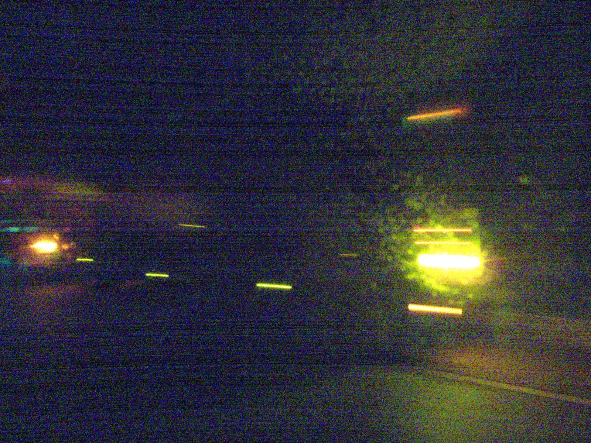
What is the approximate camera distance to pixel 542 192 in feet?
42.8

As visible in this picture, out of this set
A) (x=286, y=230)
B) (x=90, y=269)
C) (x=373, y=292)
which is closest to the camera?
(x=373, y=292)

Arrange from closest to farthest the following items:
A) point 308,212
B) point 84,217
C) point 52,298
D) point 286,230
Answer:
point 308,212
point 286,230
point 52,298
point 84,217

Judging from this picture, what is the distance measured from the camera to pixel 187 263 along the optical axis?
7.08m

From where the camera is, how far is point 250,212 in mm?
6302

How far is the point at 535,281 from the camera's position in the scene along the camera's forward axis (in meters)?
11.2

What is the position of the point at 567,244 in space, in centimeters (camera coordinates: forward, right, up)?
(1215, 866, -72)

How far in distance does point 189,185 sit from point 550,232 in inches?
445

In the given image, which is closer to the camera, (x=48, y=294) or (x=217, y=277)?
(x=217, y=277)

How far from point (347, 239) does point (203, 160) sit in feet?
10.4

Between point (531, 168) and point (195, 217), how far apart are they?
12.4 metres

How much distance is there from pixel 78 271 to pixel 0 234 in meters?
2.80

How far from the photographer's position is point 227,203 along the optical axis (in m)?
6.49

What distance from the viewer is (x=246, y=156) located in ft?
21.0

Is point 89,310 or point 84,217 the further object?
point 84,217

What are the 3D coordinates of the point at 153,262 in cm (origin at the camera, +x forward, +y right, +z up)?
(757, -305, -84)

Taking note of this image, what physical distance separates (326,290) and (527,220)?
9.51 m

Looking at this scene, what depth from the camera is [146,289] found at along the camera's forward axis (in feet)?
30.6

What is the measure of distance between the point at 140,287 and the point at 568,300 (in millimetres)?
10569

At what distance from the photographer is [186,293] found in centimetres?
892

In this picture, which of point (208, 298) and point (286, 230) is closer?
point (286, 230)

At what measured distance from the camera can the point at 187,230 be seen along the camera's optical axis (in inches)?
280

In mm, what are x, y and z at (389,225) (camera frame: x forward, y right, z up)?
(5000, 1267, -51)
